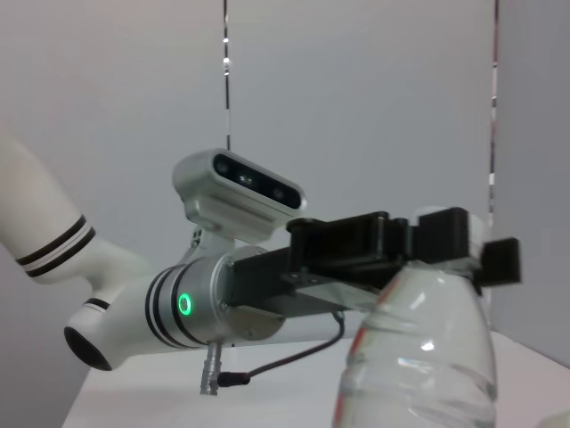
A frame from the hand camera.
- measured distance the surface at (140, 205) to the surface at (354, 314) (inches): 13.8
- measured distance the surface at (364, 130) to the surface at (332, 366) (inches): 13.1
- measured distance the surface at (223, 313) to the surface at (137, 64) (inches): 20.4
- the surface at (354, 314) depth (inches): 32.1
- the surface at (140, 205) distance from viewpoint (inches): 29.5
- further back: the surface at (223, 313) or the surface at (332, 366): surface at (332, 366)
- the surface at (137, 64) depth value (inches): 28.5
- camera-to-surface at (3, 304) distance (inches): 29.0
